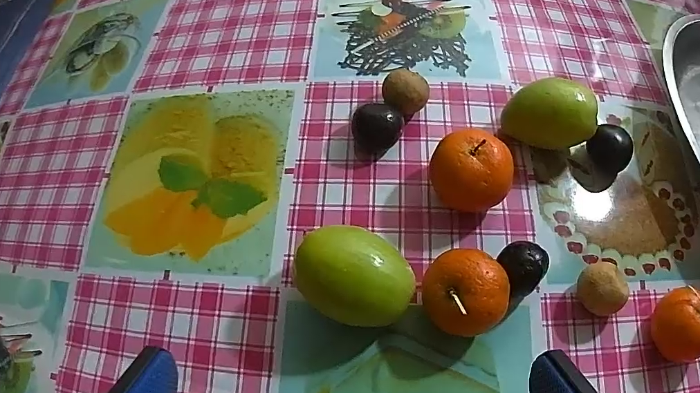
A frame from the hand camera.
Prompt: How wide is the orange located at (471, 167) from the gripper's point of view? Reply in plain English.
Response: Side to side, the width of the orange located at (471, 167) is about 3.8 cm.

Prompt: What's the range from the camera to the orange located at (471, 167)? Reply in plain English.
Response: The orange located at (471, 167) is at a depth of 17.6 cm.

